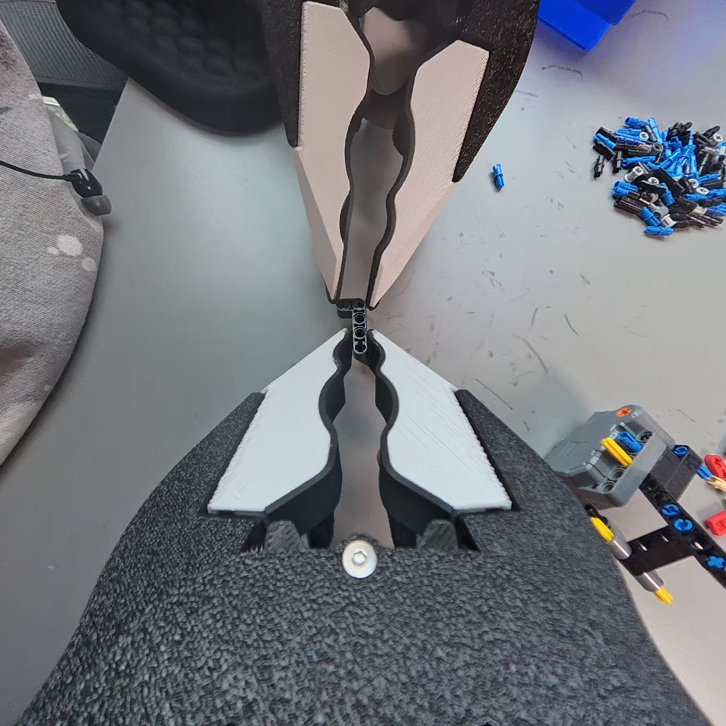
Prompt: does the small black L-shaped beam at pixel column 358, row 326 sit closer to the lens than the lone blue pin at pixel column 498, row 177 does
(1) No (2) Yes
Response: 2

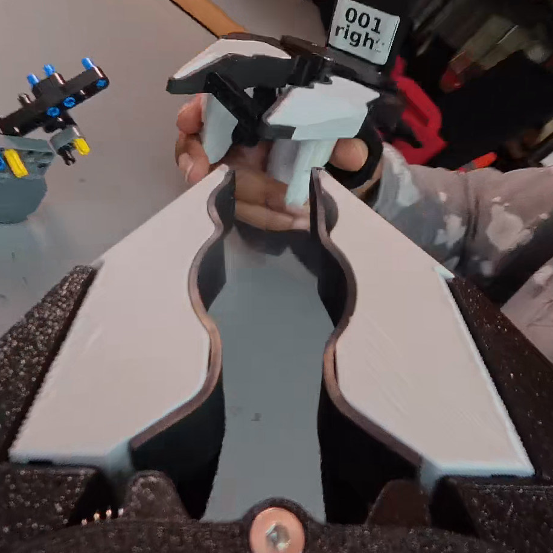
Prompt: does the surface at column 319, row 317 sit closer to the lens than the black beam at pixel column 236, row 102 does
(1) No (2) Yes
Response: 1

